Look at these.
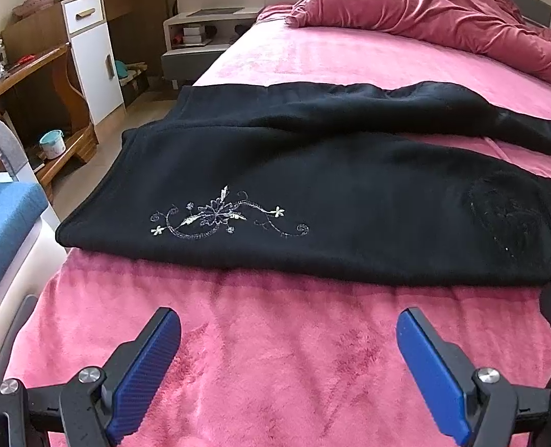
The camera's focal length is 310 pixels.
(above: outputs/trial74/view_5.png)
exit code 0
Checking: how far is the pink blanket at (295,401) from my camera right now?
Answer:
Maybe 19.4 centimeters.
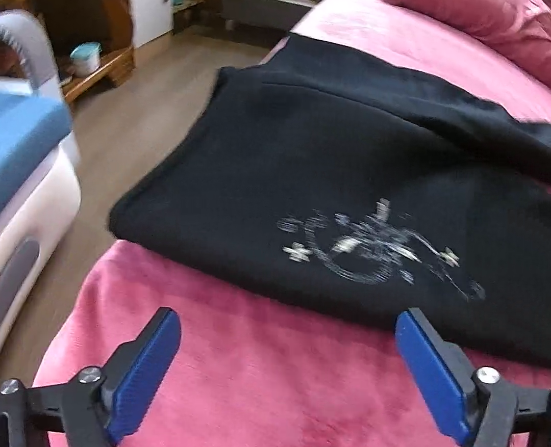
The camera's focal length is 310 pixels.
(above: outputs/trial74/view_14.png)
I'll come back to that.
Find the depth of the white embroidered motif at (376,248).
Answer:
It's roughly 19.9 centimeters from the lens.
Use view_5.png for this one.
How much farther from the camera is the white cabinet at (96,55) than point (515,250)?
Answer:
90.3 centimeters more distance.
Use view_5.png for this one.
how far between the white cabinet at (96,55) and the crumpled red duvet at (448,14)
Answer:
Roughly 153.0 centimeters in a straight line.
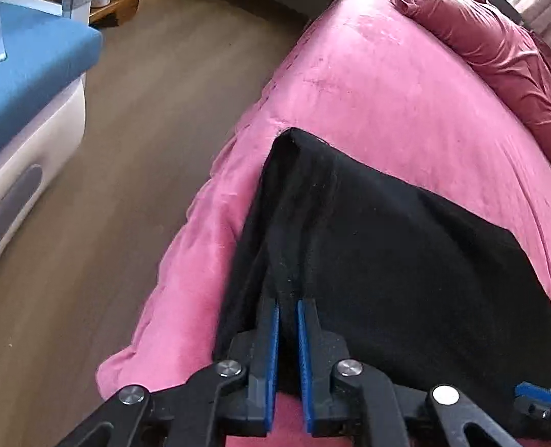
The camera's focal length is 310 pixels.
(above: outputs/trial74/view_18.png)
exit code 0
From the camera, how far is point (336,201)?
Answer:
Close to 22.7 centimeters.
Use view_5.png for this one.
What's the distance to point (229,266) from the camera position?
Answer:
I'd say 26.3 centimeters.
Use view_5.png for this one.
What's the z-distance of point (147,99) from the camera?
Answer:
About 167.6 centimeters.
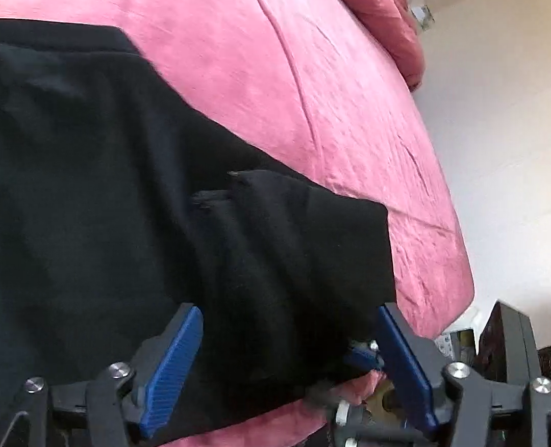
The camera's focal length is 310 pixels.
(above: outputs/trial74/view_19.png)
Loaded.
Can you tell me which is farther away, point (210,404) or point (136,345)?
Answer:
Point (210,404) is further.
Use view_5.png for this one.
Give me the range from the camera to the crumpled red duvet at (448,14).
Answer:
It's 83.7 centimeters away.
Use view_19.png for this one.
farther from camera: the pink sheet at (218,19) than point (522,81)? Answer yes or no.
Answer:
No
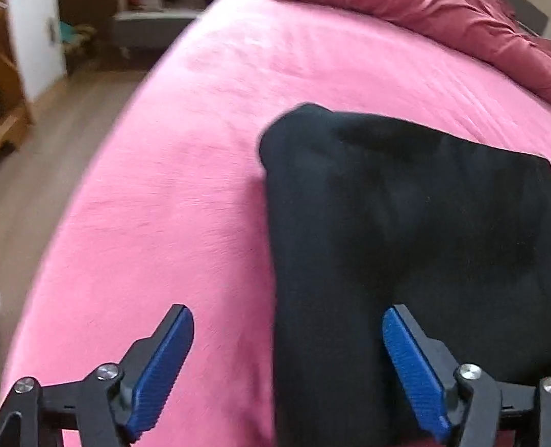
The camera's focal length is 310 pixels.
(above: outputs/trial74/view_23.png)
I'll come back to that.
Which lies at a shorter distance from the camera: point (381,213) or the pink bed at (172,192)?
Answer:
Going with point (381,213).
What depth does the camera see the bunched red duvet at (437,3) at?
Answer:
About 71.1 centimeters.
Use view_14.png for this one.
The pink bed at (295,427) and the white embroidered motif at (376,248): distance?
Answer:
I'd say 12.3 centimeters.
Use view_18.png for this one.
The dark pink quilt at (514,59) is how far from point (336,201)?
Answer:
I get 127.9 centimeters.
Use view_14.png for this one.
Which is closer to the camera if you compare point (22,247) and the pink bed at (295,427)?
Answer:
The pink bed at (295,427), I think.
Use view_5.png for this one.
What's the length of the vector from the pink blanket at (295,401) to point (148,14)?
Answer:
It's about 222.9 centimeters.
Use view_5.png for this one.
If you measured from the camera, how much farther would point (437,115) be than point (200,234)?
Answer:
11.2 centimeters, approximately.
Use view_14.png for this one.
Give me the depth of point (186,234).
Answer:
About 17.7 centimeters from the camera.
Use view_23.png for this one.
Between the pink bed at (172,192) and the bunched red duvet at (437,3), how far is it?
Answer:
It comes to 101.1 centimeters.
